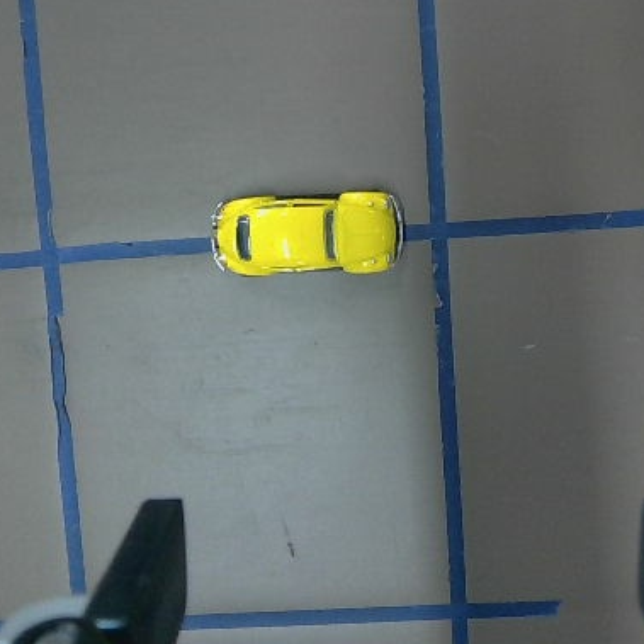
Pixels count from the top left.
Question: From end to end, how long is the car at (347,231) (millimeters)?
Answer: 112mm.

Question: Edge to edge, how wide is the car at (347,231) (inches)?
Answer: 1.7in.

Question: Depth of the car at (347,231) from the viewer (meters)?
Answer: 0.448m.

